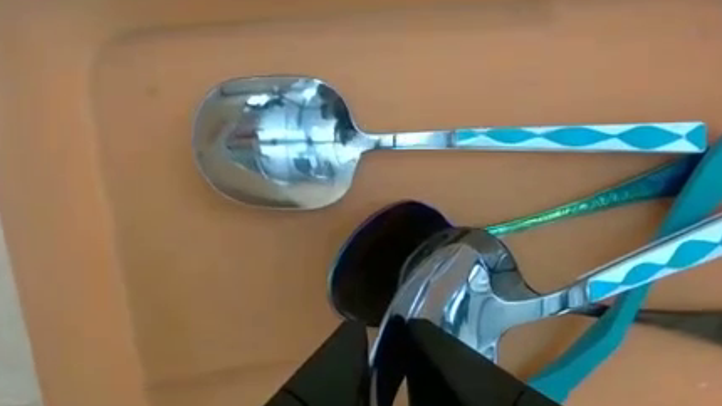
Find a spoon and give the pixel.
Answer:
(435, 297)

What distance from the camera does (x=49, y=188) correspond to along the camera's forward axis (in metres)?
0.14

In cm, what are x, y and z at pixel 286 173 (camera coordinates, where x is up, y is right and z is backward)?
(0.8, -2.0, -14.5)

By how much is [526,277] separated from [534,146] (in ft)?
0.14

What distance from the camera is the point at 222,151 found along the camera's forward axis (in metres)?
0.14

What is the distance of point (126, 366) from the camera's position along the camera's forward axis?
0.14 metres

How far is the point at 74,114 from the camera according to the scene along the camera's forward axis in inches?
5.45

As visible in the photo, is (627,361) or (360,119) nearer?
(360,119)

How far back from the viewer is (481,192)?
177mm

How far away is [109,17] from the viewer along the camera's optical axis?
0.14m

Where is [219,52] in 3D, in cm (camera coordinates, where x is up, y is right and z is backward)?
(4.1, -3.9, -15.0)

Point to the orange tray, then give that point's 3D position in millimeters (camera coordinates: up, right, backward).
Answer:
[41,187], at (4, -82, -135)

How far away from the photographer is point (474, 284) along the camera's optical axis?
0.14 metres

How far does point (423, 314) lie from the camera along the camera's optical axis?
0.12m

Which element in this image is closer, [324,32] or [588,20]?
[324,32]

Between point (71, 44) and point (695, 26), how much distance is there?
0.21 meters

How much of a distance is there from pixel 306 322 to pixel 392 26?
0.09 meters

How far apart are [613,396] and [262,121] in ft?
0.51

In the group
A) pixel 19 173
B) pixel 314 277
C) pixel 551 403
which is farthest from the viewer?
pixel 314 277
